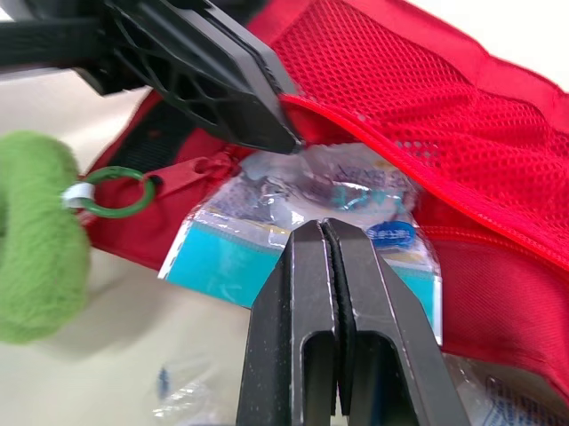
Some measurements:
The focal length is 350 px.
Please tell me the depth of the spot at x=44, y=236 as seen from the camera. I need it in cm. 11.1 cm
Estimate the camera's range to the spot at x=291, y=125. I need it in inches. 4.5 in
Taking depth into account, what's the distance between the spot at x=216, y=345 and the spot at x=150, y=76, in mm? 100 mm
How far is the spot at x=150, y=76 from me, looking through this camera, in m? 0.115 m
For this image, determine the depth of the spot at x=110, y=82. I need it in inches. 4.9 in
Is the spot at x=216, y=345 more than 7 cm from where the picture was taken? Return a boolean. true
